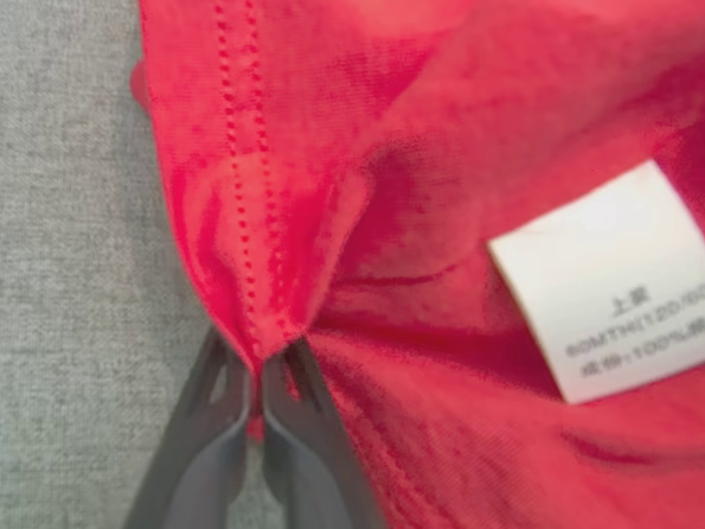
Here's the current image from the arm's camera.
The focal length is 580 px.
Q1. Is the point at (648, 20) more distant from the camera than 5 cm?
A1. yep

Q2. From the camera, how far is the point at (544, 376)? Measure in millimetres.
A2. Somewhere near 105 mm.

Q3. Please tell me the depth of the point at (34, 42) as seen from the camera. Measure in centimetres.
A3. The camera is 12.7 cm from the point at (34, 42).

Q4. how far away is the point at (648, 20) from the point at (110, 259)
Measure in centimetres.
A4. That's roughly 9.3 cm.

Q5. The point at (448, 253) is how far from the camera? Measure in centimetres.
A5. The point at (448, 253) sits about 9.7 cm away.

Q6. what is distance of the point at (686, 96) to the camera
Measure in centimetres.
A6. Roughly 9.7 cm from the viewpoint.

